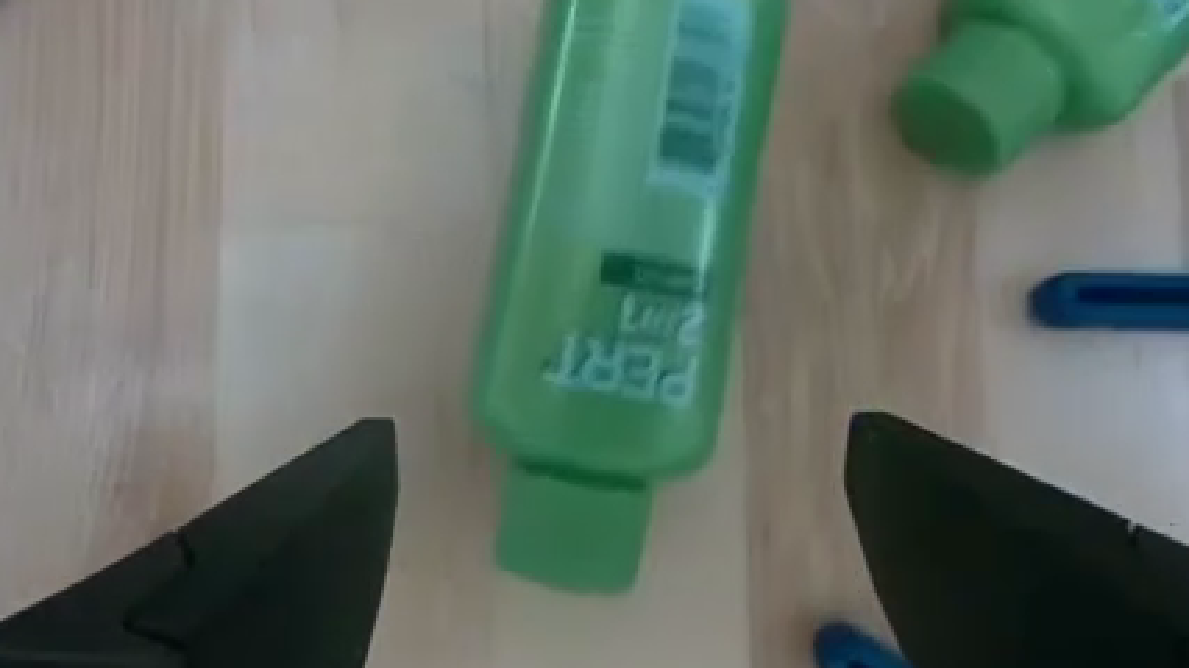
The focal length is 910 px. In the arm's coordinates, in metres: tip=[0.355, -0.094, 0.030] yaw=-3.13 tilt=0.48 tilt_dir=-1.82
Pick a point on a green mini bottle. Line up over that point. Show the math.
Green mini bottle: at (622, 249)
Where the gripper would land: (606, 428)
Gap right in the picture ~ 0.002 m
Gap up in the picture ~ 0.025 m
Picture right, in the arm's axes = (cos(yaw), sin(yaw)) = (cos(-3.13), sin(-3.13)) = (-1.000, -0.012)
Picture up, in the arm's axes = (-sin(yaw), cos(yaw)) = (0.012, -1.000)
Move = gap right * picture right + gap up * picture up = 0.002 * (-1.000, -0.012) + 0.025 * (0.012, -1.000) = (-0.002, -0.025) m
New position = tip + move = (0.355, -0.094) + (-0.002, -0.025) = (0.353, -0.119) m
Distance to move = sqrt((-0.002)**2 + (-0.025)**2) = 0.025 m
Lined up before the move (within 0.02 m)? 0.025 >= 0.02, so no
